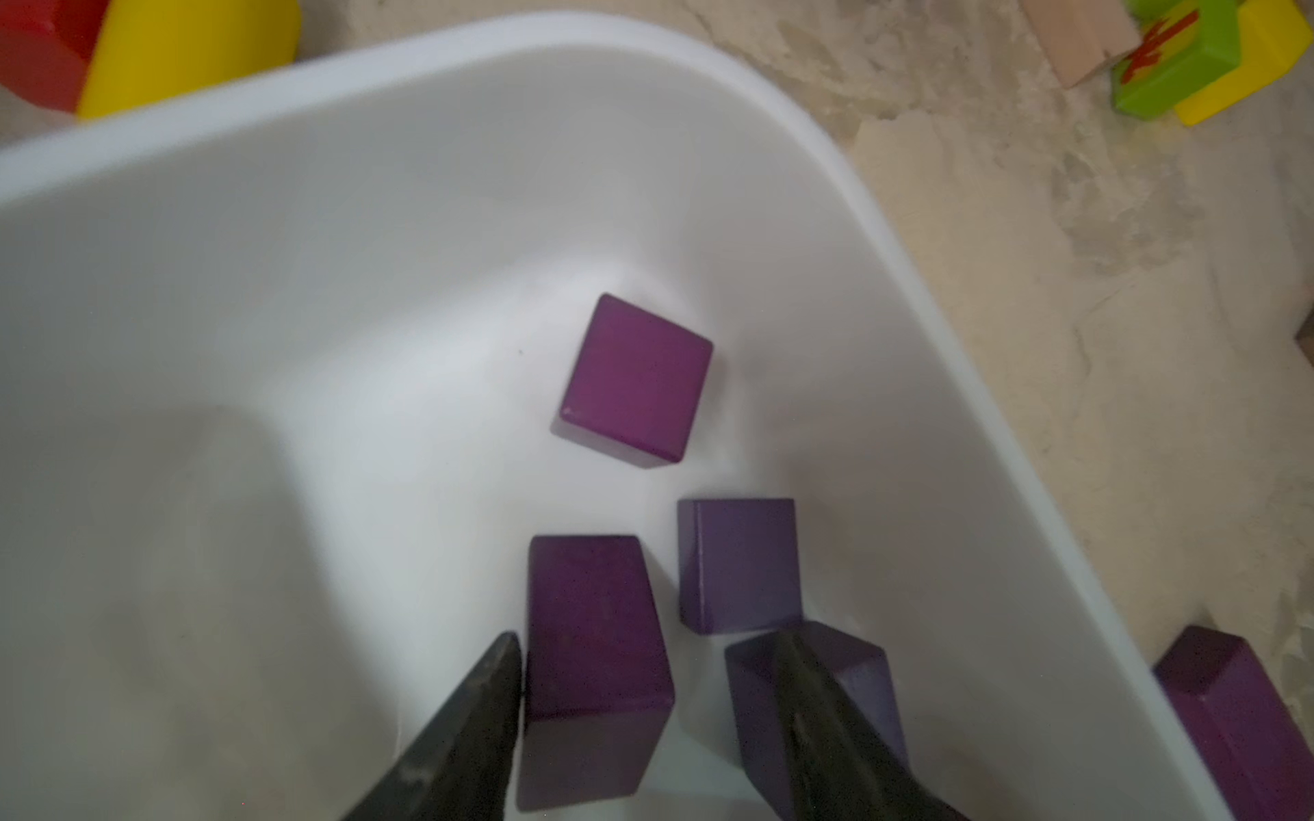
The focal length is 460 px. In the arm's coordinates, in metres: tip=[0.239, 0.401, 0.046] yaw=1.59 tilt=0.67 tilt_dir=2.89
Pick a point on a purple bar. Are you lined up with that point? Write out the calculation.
Purple bar: at (627, 412)
Spot straight below the gripper: (649, 665)
Gap right in the picture ≈ -0.006 m
Gap up in the picture ≈ 0.051 m
Picture right, in the arm's axes = (cos(yaw), sin(yaw)) = (cos(1.59), sin(1.59)) = (-0.019, 1.000)
Picture up, in the arm's axes = (-sin(yaw), cos(yaw)) = (-1.000, -0.019)
Move = gap right * picture right + gap up * picture up = -0.006 * (-0.019, 1.000) + 0.051 * (-1.000, -0.019) = (-0.051, -0.007) m
New position = tip + move = (0.239, 0.401) + (-0.051, -0.007) = (0.188, 0.394) m
Length of the move = sqrt((-0.051)^2 + (-0.007)^2) = 0.051 m
Lined up (within 0.02 m)? 0.051 >= 0.02, so no
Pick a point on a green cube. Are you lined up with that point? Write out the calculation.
Green cube: at (1188, 53)
Spot straight below the gripper: (649, 665)
Gap right in the picture ≈ 0.202 m
Gap up in the picture ≈ 0.186 m
Picture right, in the arm's axes = (cos(yaw), sin(yaw)) = (cos(1.59), sin(1.59)) = (-0.019, 1.000)
Picture up, in the arm's axes = (-sin(yaw), cos(yaw)) = (-1.000, -0.019)
Move = gap right * picture right + gap up * picture up = 0.202 * (-0.019, 1.000) + 0.186 * (-1.000, -0.019) = (-0.190, 0.198) m
New position = tip + move = (0.239, 0.401) + (-0.190, 0.198) = (0.049, 0.599) m
Length of the move = sqrt((-0.190)^2 + 0.198^2) = 0.274 m
Lined up (within 0.02 m)? 0.274 >= 0.02, so no
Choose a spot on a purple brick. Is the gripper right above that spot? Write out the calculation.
Purple brick: at (599, 688)
Spot straight below the gripper: (649, 665)
Gap right in the picture ≈ -0.010 m
Gap up in the picture ≈ -0.003 m
Picture right, in the arm's axes = (cos(yaw), sin(yaw)) = (cos(1.59), sin(1.59)) = (-0.019, 1.000)
Picture up, in the arm's axes = (-sin(yaw), cos(yaw)) = (-1.000, -0.019)
Move = gap right * picture right + gap up * picture up = -0.010 * (-0.019, 1.000) + (-0.003) * (-1.000, -0.019) = (0.003, -0.010) m
New position = tip + move = (0.239, 0.401) + (0.003, -0.010) = (0.242, 0.391) m
Length of the move = sqrt(0.003^2 + (-0.010)^2) = 0.010 m
Lined up (within 0.02 m)? 0.010 < 0.02, so yes
